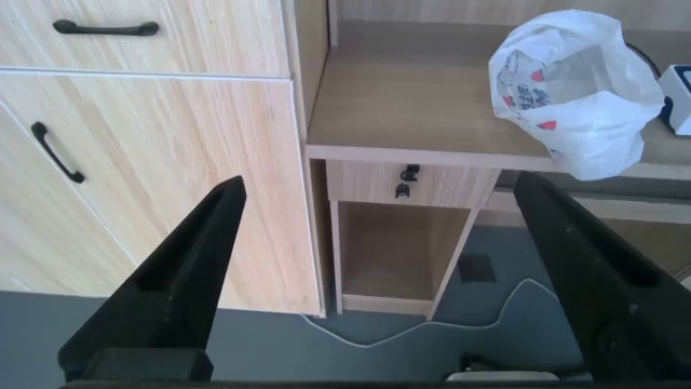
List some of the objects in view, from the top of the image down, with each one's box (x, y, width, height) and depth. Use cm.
- wooden cabinet: [0, 0, 290, 77]; 44.0 cm
- white plastic bag: [489, 10, 175, 170]; 67.2 cm
- wooden cabinet: [0, 73, 320, 240]; 58.8 cm
- wooden cabinet: [0, 107, 136, 189]; 82.7 cm

